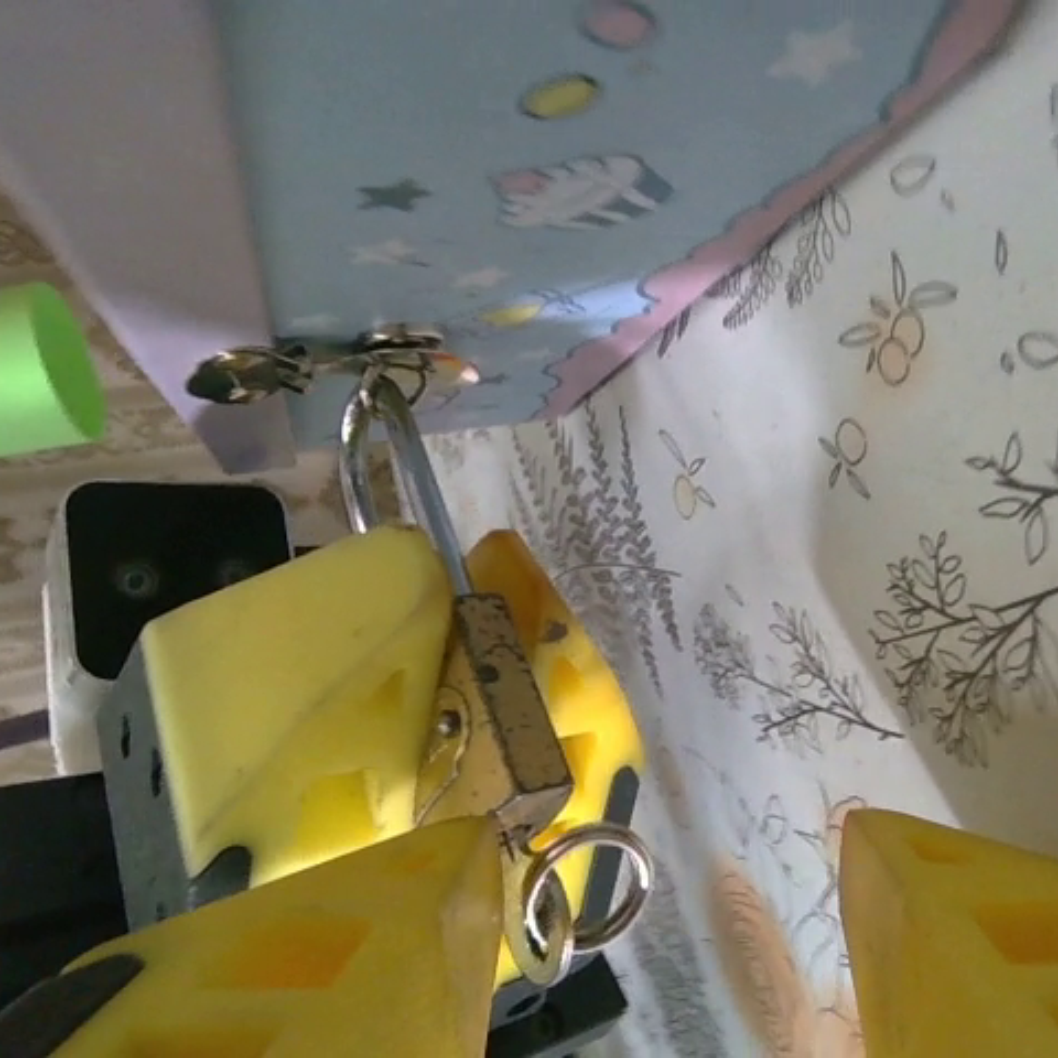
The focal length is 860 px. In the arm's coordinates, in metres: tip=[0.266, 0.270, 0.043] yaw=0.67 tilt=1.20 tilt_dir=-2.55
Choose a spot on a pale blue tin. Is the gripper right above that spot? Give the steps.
Pale blue tin: pixel (611, 177)
Spot straight below the gripper: (911, 783)
Gap right in the image ≈ -0.018 m
Gap up in the image ≈ 0.069 m
Image right, in the arm's axes = (cos(yaw), sin(yaw)) = (cos(0.67), sin(0.67)) = (0.784, 0.621)
Image up, in the arm's axes = (-sin(yaw), cos(yaw)) = (-0.621, 0.784)
Move = gap right × image right + gap up × image up = -0.018 × (0.784, 0.621) + 0.069 × (-0.621, 0.784) = (-0.057, 0.043) m
Goal = tip + move = (0.266, 0.270) + (-0.057, 0.043) = (0.209, 0.313) m
Distance to move = √((-0.057)² + 0.043²) = 0.071 m
Lined up (within 0.02 m)? 0.071 ≥ 0.02, so no
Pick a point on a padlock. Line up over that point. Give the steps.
Padlock: pixel (505, 695)
Spot straight below the gripper: (911, 783)
Gap right in the image ≈ -0.015 m
Gap up in the image ≈ 0.015 m
Image right, in the arm's axes = (cos(yaw), sin(yaw)) = (cos(0.67), sin(0.67)) = (0.784, 0.621)
Image up, in the arm's axes = (-sin(yaw), cos(yaw)) = (-0.621, 0.784)
Move = gap right × image right + gap up × image up = -0.015 × (0.784, 0.621) + 0.015 × (-0.621, 0.784) = (-0.021, 0.002) m
Goal = tip + move = (0.266, 0.270) + (-0.021, 0.002) = (0.245, 0.272) m
Distance to move = √((-0.021)² + 0.002²) = 0.021 m
Already lined up (within 0.02 m)? 0.021 ≥ 0.02, so no
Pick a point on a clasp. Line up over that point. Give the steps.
Clasp: pixel (314, 364)
Spot straight below the gripper: (911, 783)
Gap right in the image ≈ -0.059 m
Gap up in the image ≈ 0.047 m
Image right, in the arm's axes = (cos(yaw), sin(yaw)) = (cos(0.67), sin(0.67)) = (0.784, 0.621)
Image up, in the arm's axes = (-sin(yaw), cos(yaw)) = (-0.621, 0.784)
Move = gap right × image right + gap up × image up = -0.059 × (0.784, 0.621) + 0.047 × (-0.621, 0.784) = (-0.075, 0.000) m
Goal = tip + move = (0.266, 0.270) + (-0.075, 0.000) = (0.191, 0.270) m
Distance to move = √((-0.075)² + 0.000²) = 0.075 m
Already lined up (within 0.02 m)? 0.075 ≥ 0.02, so no
